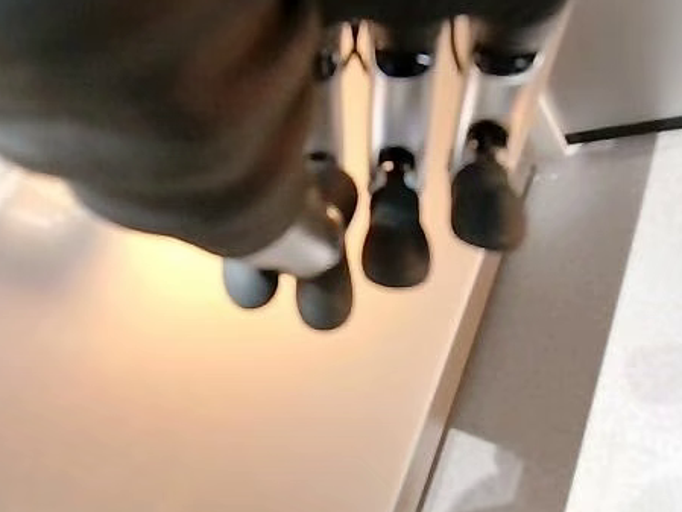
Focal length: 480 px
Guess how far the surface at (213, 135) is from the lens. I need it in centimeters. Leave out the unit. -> 5.7
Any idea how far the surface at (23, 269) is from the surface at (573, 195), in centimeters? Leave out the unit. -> 99.3
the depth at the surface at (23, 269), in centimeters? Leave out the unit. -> 21.7
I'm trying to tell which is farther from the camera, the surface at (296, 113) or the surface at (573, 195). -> surface at (573, 195)
